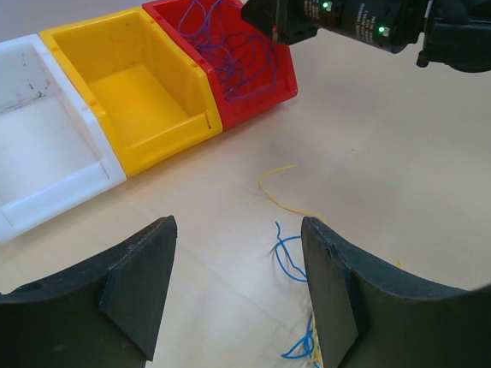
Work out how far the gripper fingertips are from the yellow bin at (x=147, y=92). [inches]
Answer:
13.4
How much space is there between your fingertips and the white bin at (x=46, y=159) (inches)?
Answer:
12.2
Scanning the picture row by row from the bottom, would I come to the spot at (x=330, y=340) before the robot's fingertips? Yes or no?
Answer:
yes
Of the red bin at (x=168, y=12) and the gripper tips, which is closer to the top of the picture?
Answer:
the red bin at (x=168, y=12)
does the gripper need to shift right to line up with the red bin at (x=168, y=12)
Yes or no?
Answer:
no
